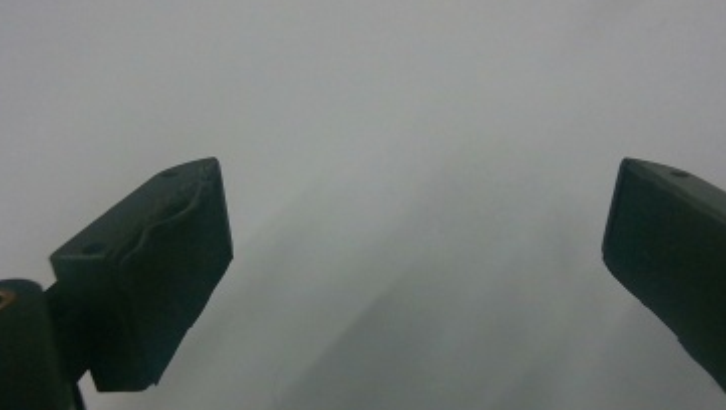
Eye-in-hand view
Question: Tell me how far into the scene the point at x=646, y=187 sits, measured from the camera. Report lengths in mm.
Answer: 81 mm

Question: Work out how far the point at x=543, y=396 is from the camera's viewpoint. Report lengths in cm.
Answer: 11.0 cm

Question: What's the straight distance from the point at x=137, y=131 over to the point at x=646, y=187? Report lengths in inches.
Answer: 7.3 in

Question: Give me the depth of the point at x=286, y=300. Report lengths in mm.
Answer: 137 mm

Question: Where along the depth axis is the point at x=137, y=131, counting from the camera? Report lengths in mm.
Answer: 187 mm

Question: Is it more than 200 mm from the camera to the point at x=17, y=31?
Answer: yes

